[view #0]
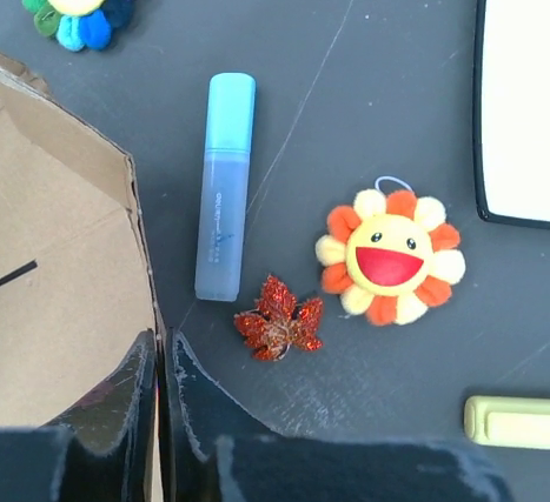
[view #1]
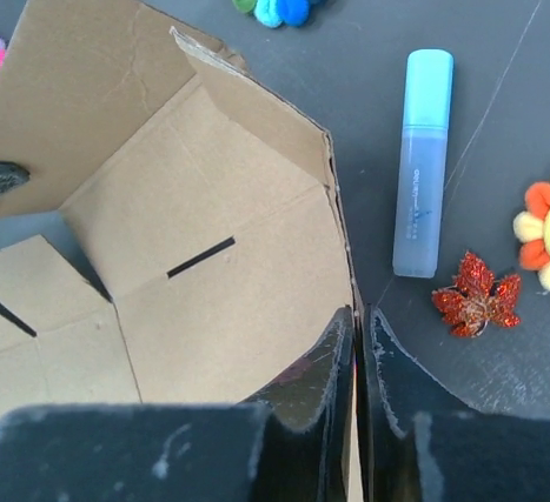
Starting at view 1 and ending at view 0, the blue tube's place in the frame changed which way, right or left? Left
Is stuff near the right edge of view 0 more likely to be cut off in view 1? Yes
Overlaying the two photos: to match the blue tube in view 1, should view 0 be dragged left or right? Right
